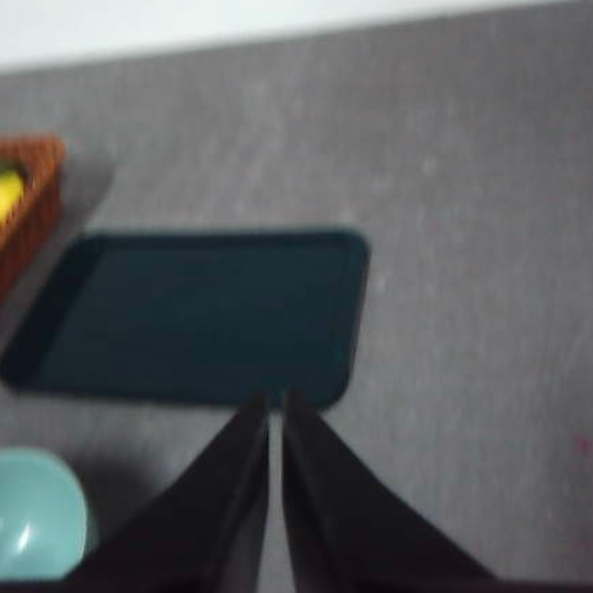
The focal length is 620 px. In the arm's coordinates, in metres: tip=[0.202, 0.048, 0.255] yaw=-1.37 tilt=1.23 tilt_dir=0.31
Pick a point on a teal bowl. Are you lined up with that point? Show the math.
Teal bowl: at (6, 518)
Where the gripper would land if lowered vertically: below the picture
Gap right in the picture ≈ -0.222 m
Gap up in the picture ≈ 0.100 m
Picture right, in the arm's axes = (cos(yaw), sin(yaw)) = (cos(-1.37), sin(-1.37)) = (0.199, -0.980)
Picture up, in the arm's axes = (-sin(yaw), cos(yaw)) = (0.980, 0.199)
Move = gap right * picture right + gap up * picture up = -0.222 * (0.199, -0.980) + 0.100 * (0.980, 0.199) = (0.054, 0.237) m
Target = tip + move = (0.202, 0.048) + (0.054, 0.237) = (0.256, 0.285) m
Length of the move = sqrt(0.054^2 + 0.237^2) = 0.243 m
Lined up (within 0.02 m)? 0.243 >= 0.02, so no
